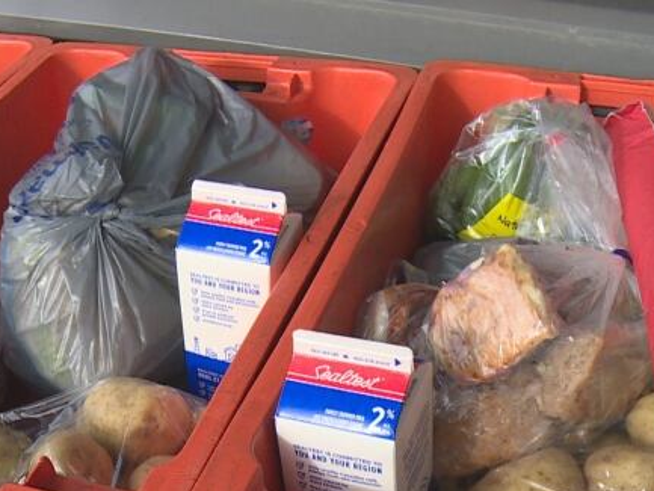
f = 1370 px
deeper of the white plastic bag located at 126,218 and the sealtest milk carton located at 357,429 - the white plastic bag
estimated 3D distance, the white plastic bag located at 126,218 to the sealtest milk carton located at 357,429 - 0.393 meters
